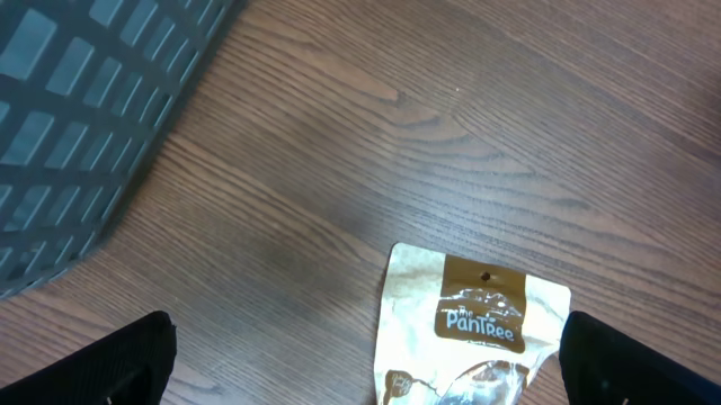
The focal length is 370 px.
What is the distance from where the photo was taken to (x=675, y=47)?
31.1 centimetres

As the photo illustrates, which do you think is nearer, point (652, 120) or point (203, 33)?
point (203, 33)

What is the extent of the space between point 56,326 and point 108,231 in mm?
98

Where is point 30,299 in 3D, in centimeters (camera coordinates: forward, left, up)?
(29.7, 27.1, -7.9)

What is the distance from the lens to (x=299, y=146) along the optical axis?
302mm

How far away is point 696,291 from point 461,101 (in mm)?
259

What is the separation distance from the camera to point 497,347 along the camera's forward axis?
0.894 ft

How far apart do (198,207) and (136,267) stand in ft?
0.233

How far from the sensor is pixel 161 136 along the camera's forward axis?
0.922ft

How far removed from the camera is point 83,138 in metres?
0.189

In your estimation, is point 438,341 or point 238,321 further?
point 238,321

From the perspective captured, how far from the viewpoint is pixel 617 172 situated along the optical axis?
12.16 inches

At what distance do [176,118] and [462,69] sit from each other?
0.782 ft

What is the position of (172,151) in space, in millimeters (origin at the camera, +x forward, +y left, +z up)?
(300, 155, 43)

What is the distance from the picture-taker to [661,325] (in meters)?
0.309

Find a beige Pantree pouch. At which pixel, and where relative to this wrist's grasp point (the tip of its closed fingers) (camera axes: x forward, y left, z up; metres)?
(479, 321), offset (0.185, -0.092, -0.057)

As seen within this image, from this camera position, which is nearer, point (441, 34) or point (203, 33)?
point (203, 33)

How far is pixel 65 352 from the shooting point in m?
0.298
